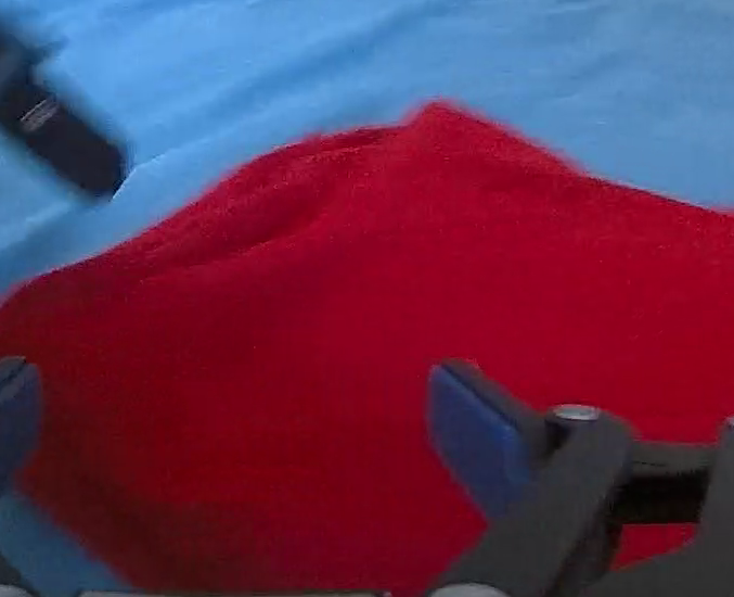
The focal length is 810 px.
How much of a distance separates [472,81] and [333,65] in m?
0.08

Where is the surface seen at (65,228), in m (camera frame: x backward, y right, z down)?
(-0.276, -0.108, -0.024)

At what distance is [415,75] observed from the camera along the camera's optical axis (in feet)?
1.46

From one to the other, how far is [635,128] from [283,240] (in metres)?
0.27

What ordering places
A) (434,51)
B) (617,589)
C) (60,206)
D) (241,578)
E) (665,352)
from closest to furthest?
(617,589) < (241,578) < (665,352) < (60,206) < (434,51)

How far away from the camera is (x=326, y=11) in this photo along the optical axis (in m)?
0.52

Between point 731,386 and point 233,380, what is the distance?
0.15m

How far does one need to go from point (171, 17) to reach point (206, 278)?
1.025 feet

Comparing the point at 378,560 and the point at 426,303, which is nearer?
the point at 378,560

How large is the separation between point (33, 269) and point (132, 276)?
0.184ft

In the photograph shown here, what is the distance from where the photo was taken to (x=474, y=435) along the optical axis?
0.12m

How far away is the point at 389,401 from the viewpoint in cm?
19.9

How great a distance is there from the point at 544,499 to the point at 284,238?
0.17 metres

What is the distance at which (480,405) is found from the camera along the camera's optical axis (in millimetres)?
121

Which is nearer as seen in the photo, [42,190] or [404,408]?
[404,408]

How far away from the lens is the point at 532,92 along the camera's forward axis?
0.45 m

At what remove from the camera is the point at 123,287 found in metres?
0.22

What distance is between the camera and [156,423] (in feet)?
0.61

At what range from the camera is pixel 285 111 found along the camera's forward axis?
0.38m

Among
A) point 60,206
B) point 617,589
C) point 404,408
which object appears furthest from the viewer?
point 60,206

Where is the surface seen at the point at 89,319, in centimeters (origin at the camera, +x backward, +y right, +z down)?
(-20.5, -7.3, 0.6)

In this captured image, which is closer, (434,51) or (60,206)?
(60,206)

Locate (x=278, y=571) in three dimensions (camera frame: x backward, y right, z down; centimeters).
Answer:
(-16.1, -1.7, 5.7)
